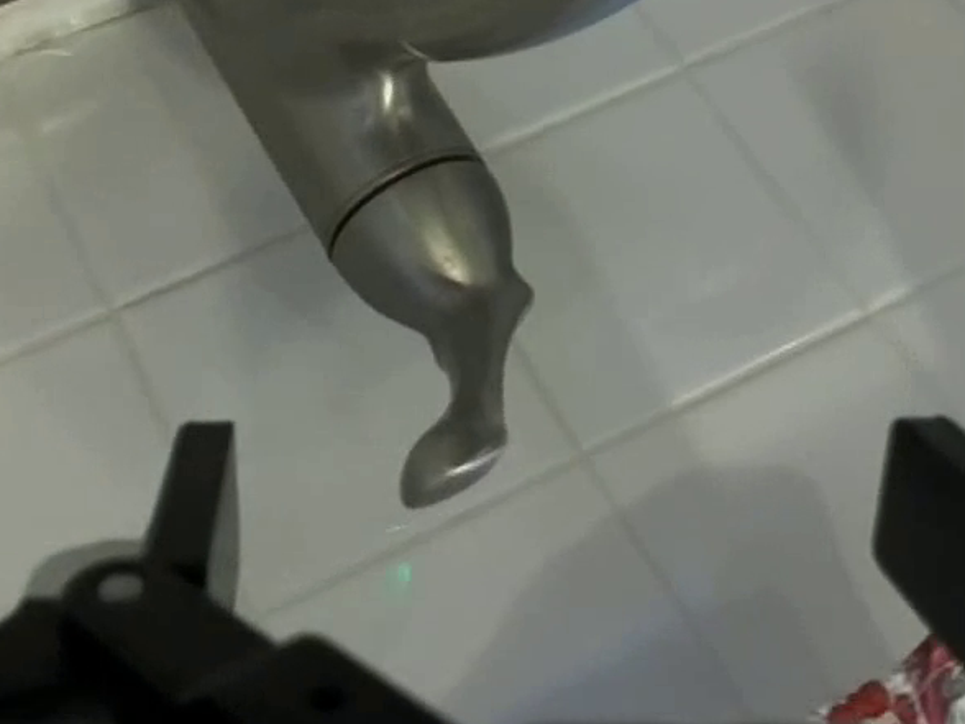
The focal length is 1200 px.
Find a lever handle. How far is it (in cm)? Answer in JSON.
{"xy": [424, 245], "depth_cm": 31.5}
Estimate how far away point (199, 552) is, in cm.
12.5
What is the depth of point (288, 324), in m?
0.39
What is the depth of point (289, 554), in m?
0.36
